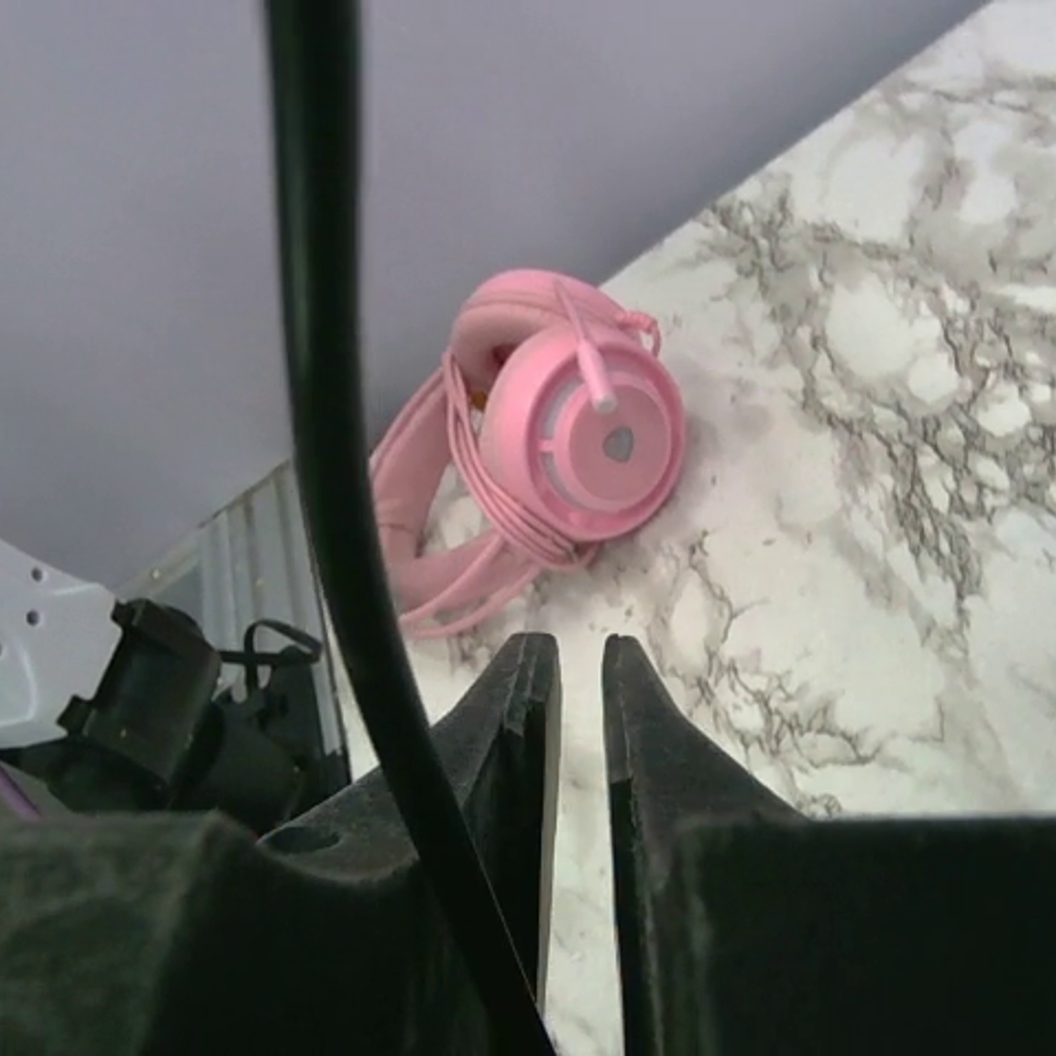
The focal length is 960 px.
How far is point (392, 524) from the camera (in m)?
0.55
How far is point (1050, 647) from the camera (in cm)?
35.2
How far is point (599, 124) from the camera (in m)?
0.63
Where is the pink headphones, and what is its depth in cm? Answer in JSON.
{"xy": [570, 460], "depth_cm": 43.8}
